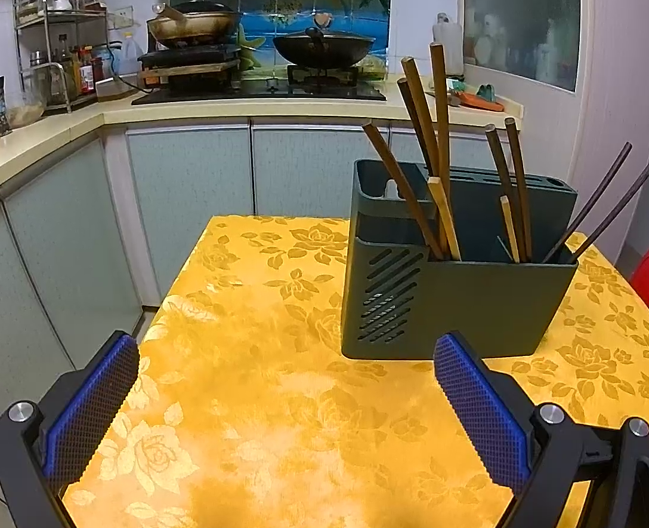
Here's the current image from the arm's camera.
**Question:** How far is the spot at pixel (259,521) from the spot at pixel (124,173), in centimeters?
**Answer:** 102 cm.

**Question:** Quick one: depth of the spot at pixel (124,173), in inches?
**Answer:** 37 in.

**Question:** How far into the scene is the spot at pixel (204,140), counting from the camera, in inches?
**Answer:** 36 in.

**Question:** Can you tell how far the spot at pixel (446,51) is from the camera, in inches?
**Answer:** 46 in.

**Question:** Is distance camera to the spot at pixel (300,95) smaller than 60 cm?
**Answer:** Nope.

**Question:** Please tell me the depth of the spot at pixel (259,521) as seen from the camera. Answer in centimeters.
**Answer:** 20 cm.

